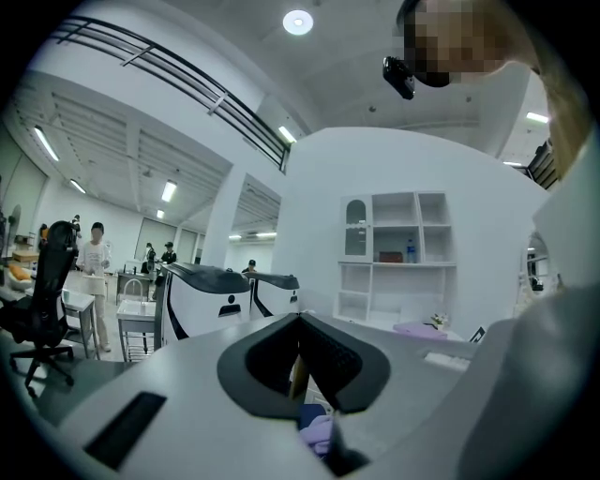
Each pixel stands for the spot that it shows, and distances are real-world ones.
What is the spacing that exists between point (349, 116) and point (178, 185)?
519.1 centimetres

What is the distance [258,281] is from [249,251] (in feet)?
16.244

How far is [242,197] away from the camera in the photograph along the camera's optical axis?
2.946 metres

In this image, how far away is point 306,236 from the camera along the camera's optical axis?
6.266ft

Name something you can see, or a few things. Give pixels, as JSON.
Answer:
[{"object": "garment", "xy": [320, 433]}]

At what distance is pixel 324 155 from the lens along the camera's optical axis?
2094 mm

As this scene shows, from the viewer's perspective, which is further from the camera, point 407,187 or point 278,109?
point 278,109

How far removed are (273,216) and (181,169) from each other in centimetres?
243.0

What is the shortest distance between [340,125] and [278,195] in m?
3.916

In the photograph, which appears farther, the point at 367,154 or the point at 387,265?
the point at 367,154

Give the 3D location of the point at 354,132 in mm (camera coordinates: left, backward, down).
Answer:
(-892, -1883, -1740)

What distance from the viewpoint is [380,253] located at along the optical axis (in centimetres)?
112.4

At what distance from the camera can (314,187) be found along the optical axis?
204.0 cm

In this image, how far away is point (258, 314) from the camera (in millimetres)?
1220

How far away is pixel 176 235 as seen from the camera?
5.046 metres

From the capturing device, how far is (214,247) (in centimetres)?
144.8

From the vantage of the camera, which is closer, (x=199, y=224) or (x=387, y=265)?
(x=387, y=265)

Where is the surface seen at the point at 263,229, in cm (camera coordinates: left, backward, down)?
(123.6, -481.4, -37.9)
